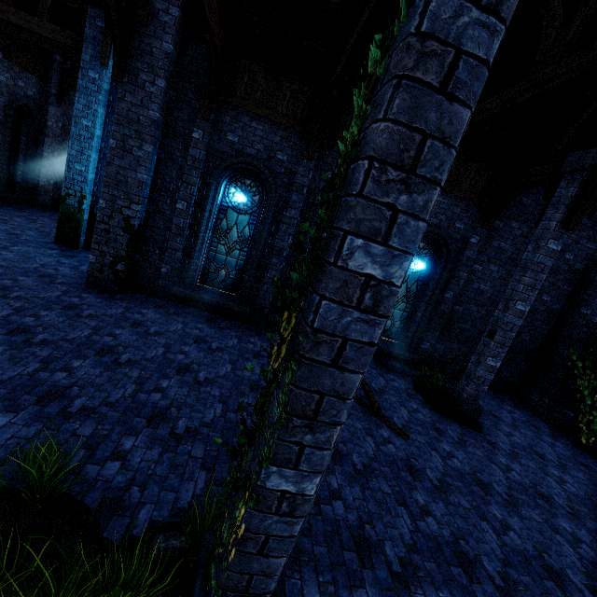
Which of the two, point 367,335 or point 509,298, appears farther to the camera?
point 509,298

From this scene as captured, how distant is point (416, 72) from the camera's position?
147 cm

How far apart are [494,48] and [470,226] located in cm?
942

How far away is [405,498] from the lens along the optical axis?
4.71 m

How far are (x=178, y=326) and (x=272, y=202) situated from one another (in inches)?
169

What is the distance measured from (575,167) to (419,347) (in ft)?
21.0

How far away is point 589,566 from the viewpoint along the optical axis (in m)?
4.62

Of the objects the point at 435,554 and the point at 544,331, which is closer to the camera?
the point at 435,554

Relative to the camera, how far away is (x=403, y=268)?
1737mm

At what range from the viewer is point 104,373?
17.0 ft

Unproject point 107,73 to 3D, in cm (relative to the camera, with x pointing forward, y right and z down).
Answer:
(987, -631, -745)

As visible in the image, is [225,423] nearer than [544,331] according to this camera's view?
Yes

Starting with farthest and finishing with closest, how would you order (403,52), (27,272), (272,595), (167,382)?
1. (27,272)
2. (167,382)
3. (272,595)
4. (403,52)

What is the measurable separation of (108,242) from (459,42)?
9.04 meters

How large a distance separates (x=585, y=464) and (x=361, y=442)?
711cm

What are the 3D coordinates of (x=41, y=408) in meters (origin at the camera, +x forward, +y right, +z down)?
(4.10, -3.53, 1.51)

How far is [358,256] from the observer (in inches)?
66.2

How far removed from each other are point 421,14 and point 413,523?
554cm

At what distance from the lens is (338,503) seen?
4215mm

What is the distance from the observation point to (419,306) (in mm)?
10531

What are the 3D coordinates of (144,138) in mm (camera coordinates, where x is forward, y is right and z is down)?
(7641, -3952, -4095)

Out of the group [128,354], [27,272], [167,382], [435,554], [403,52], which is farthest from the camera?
[27,272]

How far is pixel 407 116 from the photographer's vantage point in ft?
4.98
